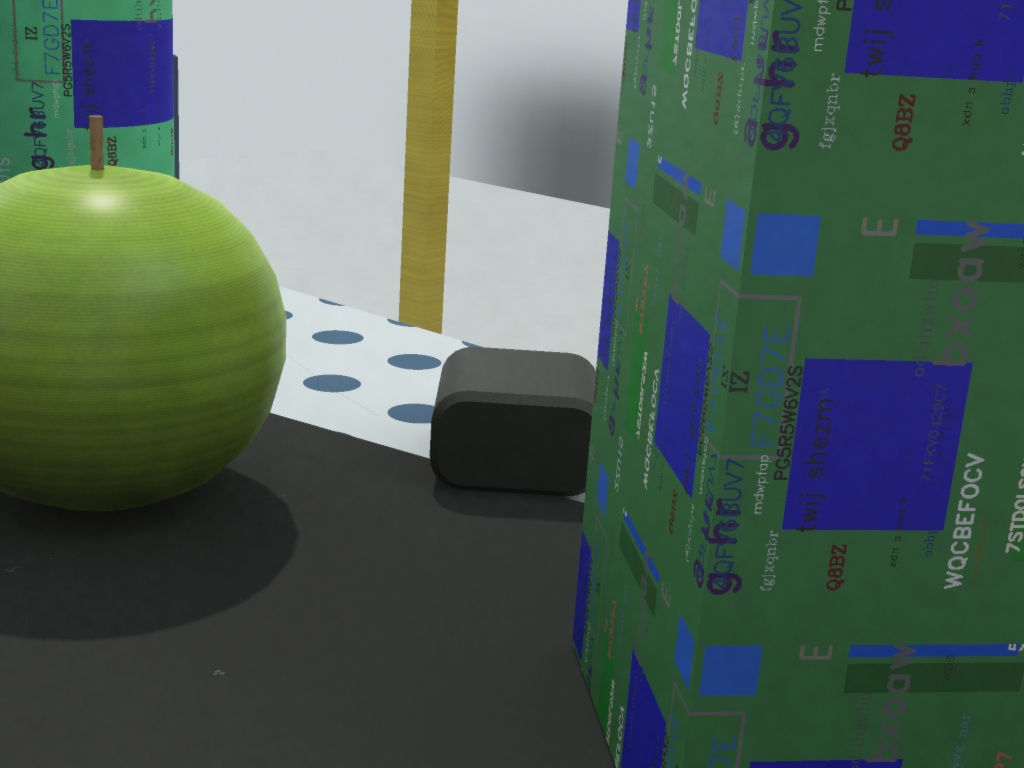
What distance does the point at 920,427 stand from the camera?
0.149 m

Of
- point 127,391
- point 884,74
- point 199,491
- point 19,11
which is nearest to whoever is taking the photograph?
point 884,74

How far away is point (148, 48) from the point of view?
366 millimetres

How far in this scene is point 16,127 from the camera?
0.353 meters

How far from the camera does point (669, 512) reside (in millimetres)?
168

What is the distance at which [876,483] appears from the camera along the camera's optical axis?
0.495 ft

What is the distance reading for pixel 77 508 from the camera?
0.259m

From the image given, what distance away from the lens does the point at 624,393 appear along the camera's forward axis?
0.194m

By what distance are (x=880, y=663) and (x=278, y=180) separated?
5.679 metres

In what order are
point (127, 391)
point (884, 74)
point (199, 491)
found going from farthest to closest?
point (199, 491) > point (127, 391) > point (884, 74)

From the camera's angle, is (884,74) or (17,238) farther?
(17,238)

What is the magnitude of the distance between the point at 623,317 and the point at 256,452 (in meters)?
0.136

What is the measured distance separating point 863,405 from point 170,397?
13.8 centimetres

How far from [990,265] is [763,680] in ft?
0.177

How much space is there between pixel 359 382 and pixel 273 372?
0.098 metres

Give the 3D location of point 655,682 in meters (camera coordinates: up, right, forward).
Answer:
(-0.039, 0.019, 0.173)

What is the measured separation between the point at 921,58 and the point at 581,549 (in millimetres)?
110

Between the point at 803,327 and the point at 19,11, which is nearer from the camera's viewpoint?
the point at 803,327

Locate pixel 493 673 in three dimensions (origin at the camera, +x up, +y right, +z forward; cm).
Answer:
(-4.7, -0.3, 21.9)

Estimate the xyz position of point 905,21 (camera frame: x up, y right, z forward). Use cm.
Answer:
(3.7, 4.0, 13.5)

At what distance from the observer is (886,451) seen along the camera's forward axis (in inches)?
5.89

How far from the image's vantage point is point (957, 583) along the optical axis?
156mm

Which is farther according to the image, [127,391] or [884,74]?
[127,391]
